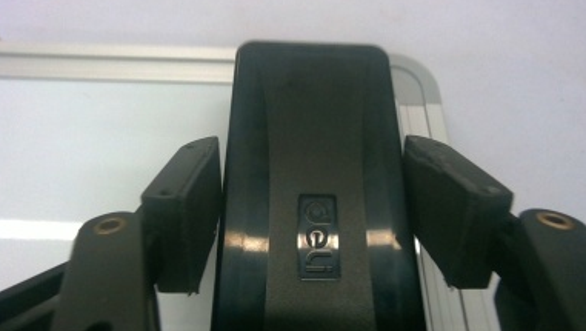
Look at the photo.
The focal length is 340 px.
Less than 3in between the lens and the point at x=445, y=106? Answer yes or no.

no

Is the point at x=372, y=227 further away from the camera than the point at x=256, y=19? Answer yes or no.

no

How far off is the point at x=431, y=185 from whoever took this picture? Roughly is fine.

about 3in

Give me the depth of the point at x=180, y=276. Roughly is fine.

about 3in

